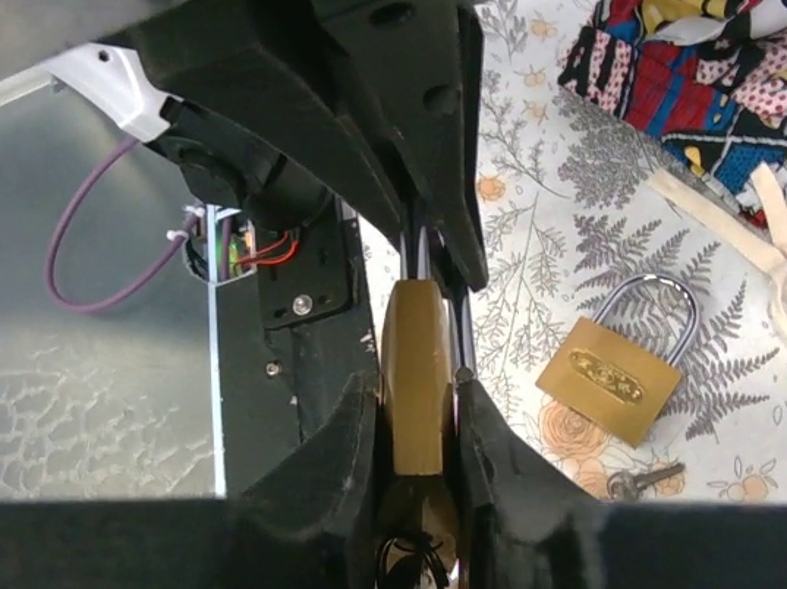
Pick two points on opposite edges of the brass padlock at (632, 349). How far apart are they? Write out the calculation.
Real size ~ 6.3 cm
Opposite edges: (582, 318), (679, 378)
Size in the image = sqrt((679 - 582)**2 + (378 - 318)**2) = 114 px
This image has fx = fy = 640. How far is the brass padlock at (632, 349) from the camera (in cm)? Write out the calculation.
Depth = focal length * real size / size in the image = 640 * 6.3 / 114 = 35.4 cm
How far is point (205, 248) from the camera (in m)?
0.507
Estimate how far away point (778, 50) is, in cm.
36.6
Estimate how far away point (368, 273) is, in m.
0.452
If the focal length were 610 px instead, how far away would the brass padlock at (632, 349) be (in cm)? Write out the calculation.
Depth = focal length * real size / size in the image = 610 * 6.3 / 114 = 33.7 cm
